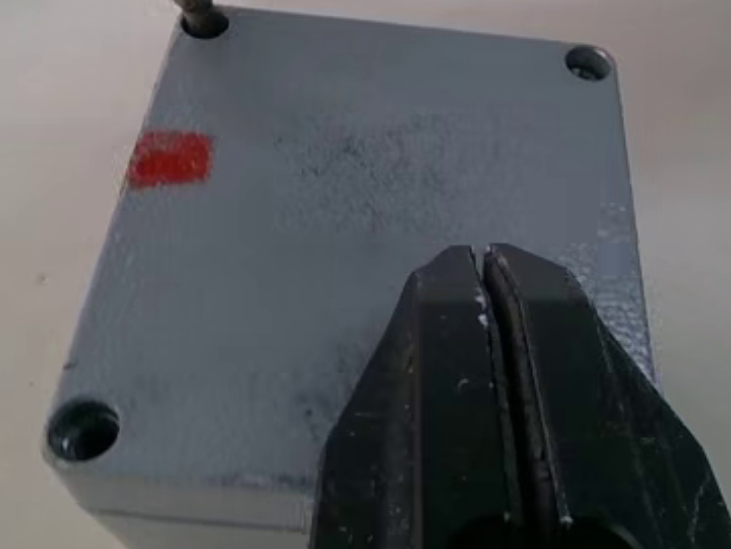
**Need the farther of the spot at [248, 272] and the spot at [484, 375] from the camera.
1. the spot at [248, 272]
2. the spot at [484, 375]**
1

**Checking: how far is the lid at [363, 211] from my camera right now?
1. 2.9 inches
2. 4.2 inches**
2

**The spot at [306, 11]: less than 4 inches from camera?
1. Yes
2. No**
2

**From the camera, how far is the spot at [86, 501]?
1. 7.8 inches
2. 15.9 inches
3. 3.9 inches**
3

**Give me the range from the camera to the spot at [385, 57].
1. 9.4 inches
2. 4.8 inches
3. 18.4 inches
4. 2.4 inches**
2

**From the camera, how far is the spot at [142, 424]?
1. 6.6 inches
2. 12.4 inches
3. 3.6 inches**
3

